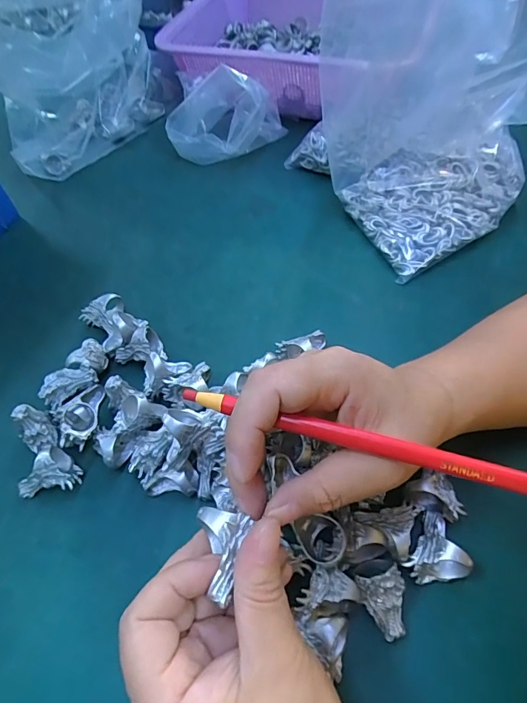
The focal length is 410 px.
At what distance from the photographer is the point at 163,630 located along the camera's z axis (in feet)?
0.516

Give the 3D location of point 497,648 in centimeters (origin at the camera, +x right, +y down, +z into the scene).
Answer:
(12.6, 16.1, 22.4)

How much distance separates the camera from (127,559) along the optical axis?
0.866ft

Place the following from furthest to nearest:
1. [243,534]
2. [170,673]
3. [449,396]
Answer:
[449,396], [243,534], [170,673]

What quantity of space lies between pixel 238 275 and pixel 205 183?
148mm

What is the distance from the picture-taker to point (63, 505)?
11.16 inches

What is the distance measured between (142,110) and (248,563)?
1.831 ft

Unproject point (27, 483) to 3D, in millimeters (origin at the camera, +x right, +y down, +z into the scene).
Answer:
(-160, 90, 281)

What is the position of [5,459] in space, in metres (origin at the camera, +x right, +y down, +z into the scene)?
(-0.188, 0.079, 0.303)

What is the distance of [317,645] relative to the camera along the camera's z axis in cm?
21.1

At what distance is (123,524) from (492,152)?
0.428 m

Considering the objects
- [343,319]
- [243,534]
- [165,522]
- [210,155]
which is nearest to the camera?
[243,534]

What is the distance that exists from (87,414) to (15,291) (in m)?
0.179

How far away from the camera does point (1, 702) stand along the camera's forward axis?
0.744 ft

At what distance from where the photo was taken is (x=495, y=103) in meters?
0.329

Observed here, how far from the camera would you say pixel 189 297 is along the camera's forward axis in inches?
14.81

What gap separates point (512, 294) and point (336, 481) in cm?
26.5

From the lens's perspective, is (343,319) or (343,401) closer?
(343,401)

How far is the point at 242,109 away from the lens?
435 millimetres

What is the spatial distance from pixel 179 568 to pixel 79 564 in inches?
5.24

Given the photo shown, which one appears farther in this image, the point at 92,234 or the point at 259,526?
the point at 92,234

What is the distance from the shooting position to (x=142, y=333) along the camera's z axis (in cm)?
33.0

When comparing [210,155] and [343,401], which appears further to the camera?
[210,155]
